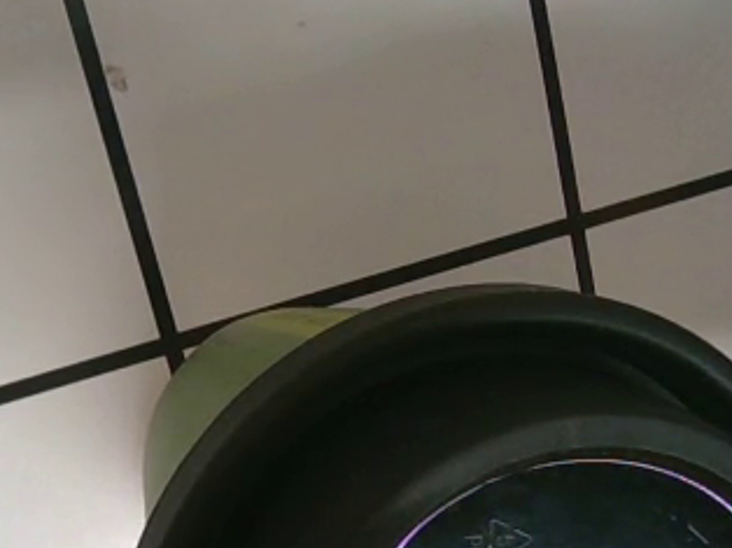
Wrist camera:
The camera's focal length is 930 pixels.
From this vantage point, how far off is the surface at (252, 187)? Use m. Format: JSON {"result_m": 0.200}
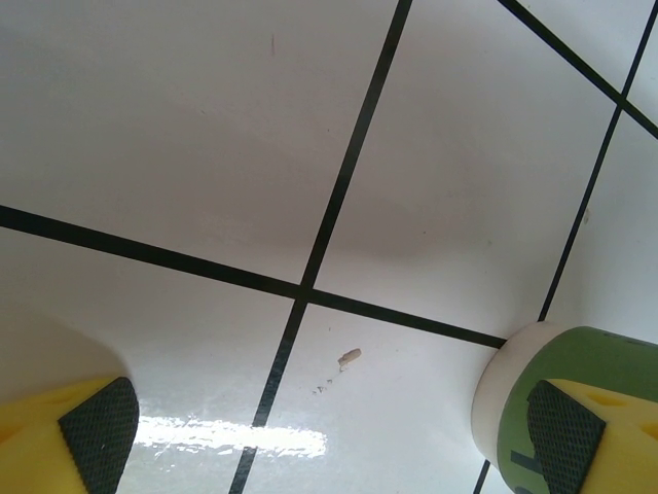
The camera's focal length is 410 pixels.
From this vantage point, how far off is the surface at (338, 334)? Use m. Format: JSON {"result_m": 0.116}
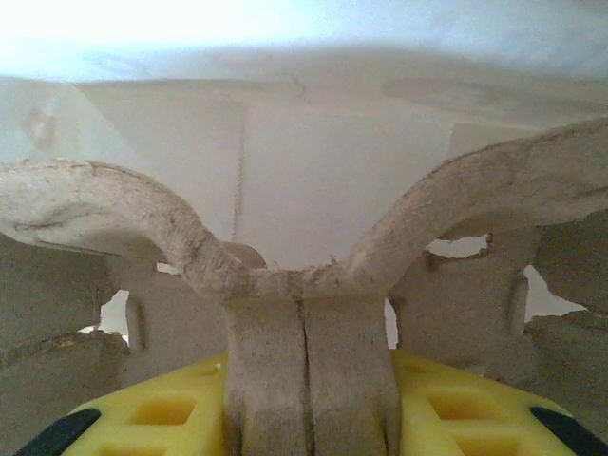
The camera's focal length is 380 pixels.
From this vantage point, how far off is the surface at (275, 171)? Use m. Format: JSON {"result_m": 0.153}
